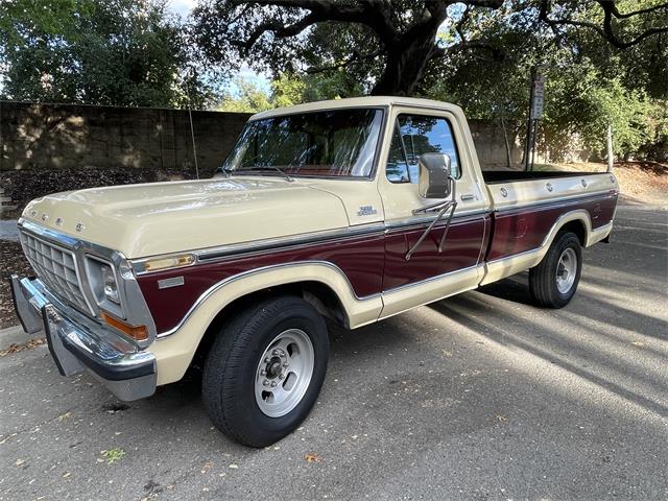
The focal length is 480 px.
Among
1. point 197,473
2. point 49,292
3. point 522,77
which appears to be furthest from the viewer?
point 522,77

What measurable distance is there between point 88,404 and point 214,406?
1.27 metres

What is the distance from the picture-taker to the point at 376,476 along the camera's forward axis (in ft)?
8.34

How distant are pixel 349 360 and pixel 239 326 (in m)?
1.55

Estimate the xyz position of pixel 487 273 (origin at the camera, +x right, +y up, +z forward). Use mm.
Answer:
(1321, -201, 4156)

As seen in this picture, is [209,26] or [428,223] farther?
[209,26]

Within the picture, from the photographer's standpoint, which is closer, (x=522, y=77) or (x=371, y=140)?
(x=371, y=140)

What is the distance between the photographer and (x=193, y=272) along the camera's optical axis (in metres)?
2.33

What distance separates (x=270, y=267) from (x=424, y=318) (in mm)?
2614

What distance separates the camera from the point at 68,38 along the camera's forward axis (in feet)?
24.2

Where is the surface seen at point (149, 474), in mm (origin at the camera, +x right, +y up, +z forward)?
(-976, -1186, 2566)

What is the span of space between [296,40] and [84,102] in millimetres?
6272

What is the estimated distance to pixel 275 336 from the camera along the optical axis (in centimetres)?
268

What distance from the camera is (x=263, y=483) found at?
2.50 m

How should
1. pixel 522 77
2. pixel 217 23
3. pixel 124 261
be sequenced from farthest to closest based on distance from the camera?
1. pixel 522 77
2. pixel 217 23
3. pixel 124 261

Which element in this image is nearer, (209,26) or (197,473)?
(197,473)

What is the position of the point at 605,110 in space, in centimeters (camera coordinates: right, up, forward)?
(892, 460, 1589)

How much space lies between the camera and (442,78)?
1478cm

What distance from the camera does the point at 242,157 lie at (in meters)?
4.09

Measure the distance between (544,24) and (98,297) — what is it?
1393 cm

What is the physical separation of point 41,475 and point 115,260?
1.35 m

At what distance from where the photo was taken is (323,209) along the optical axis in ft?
9.45

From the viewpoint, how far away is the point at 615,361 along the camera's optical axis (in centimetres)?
387
